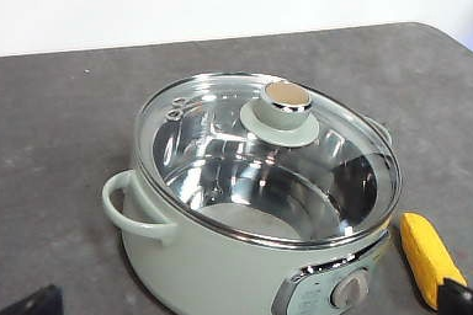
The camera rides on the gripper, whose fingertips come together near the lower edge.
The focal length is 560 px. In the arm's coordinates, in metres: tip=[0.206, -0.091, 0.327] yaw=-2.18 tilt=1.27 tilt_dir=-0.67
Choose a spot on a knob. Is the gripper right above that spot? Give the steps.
Knob: pixel (349, 292)
Spot straight below the gripper: below the picture
Error right in the picture: about 0.121 m
Error up in the picture: about 0.215 m
Picture right, in the arm's axes = (cos(yaw), sin(yaw)) = (cos(-2.18), sin(-2.18)) = (-0.572, -0.820)
Picture up, in the arm's axes = (-sin(yaw), cos(yaw)) = (0.820, -0.572)
Move = error right * picture right + error up * picture up = 0.121 * (-0.572, -0.820) + 0.215 * (0.820, -0.572) = (0.107, -0.222) m
New position = tip + move = (0.206, -0.091) + (0.107, -0.222) = (0.313, -0.313) m
Length of the move = sqrt(0.107^2 + (-0.222)^2) = 0.246 m
Lined up (within 0.02 m)? 0.246 >= 0.02, so no
